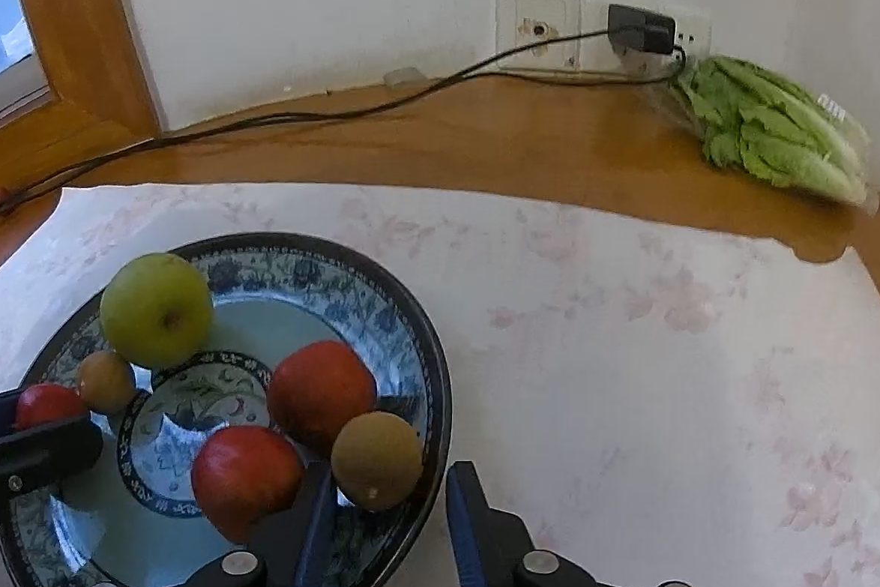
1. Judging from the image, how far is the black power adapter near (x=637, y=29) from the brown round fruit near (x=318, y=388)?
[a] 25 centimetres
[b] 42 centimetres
b
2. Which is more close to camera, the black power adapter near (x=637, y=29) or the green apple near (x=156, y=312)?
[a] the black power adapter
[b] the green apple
b
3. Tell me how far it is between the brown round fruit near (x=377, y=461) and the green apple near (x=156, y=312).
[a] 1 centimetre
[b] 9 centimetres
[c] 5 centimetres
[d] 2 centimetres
b
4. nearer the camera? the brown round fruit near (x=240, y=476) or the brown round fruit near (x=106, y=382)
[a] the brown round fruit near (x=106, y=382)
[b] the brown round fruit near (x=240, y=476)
b
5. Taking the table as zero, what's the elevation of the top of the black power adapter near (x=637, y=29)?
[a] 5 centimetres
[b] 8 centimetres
b
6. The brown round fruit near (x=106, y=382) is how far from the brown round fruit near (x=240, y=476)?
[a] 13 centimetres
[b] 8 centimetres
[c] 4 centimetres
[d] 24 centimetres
b
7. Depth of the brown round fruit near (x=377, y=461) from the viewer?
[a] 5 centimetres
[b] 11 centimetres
b
